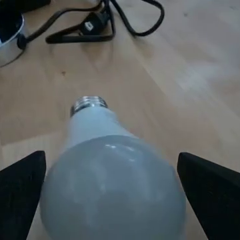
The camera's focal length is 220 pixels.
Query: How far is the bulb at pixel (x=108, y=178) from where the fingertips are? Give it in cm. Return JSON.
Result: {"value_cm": 2.9}
